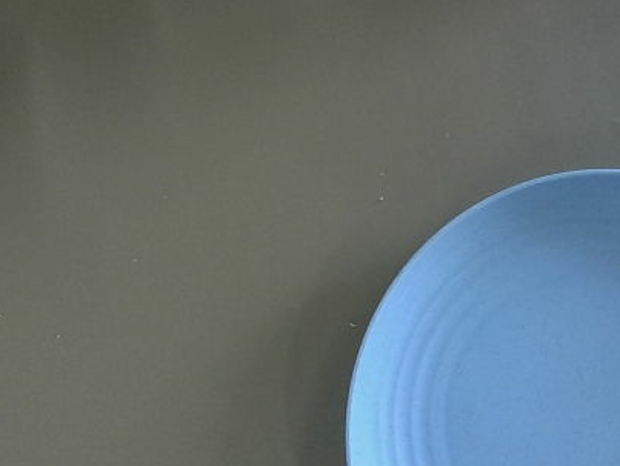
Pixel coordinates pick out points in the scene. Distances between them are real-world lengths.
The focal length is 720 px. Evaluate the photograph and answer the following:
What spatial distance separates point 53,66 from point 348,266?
16.7cm

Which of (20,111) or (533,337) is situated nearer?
(533,337)

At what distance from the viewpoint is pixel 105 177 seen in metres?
0.337

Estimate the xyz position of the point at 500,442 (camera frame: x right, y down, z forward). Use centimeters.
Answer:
(8.5, 9.4, 31.8)

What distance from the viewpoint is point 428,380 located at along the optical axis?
31.7cm

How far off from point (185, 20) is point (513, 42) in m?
0.156

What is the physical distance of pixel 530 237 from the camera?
31.5 cm

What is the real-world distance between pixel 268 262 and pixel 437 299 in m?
0.079

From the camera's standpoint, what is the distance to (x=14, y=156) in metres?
0.340

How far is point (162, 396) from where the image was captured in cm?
33.0

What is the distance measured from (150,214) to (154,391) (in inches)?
3.17

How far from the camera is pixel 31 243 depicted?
0.337 meters

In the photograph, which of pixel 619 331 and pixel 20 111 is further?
pixel 20 111

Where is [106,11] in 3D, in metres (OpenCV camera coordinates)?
(-0.096, -0.105, 0.342)

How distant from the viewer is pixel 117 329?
0.333 metres

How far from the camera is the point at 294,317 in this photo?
330mm

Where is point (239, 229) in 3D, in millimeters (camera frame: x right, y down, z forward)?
(-33, -1, 334)

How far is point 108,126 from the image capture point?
1.111 ft

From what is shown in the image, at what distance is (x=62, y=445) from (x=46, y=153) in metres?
0.133

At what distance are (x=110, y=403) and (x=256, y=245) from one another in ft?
0.317
